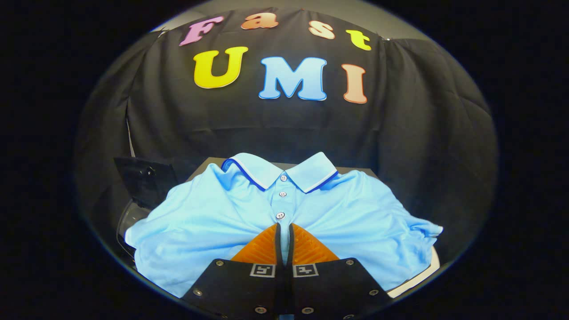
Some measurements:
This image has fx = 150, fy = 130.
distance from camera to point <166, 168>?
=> Roughly 71 cm.
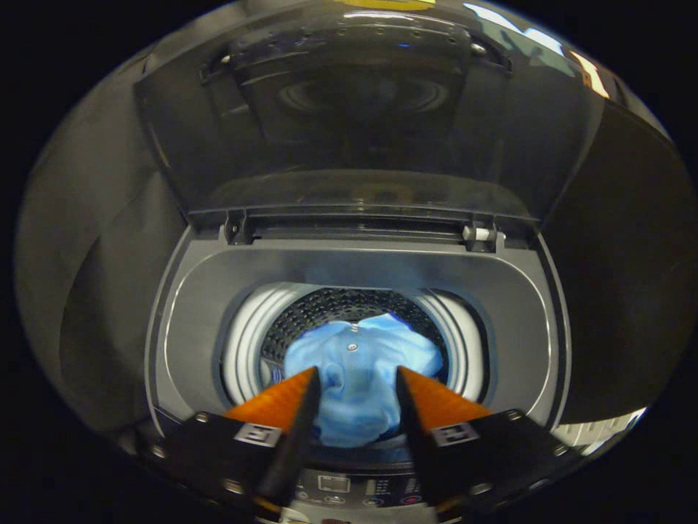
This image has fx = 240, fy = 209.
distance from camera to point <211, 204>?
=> Roughly 23 cm.
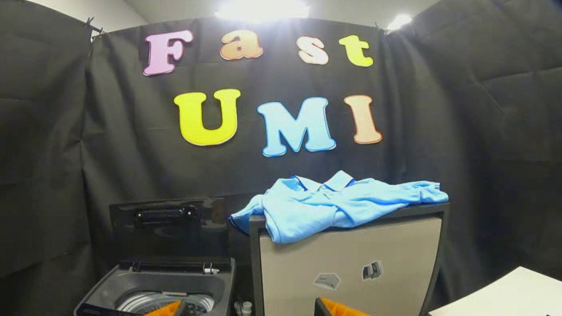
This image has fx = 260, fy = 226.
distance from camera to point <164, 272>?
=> Roughly 63 cm.
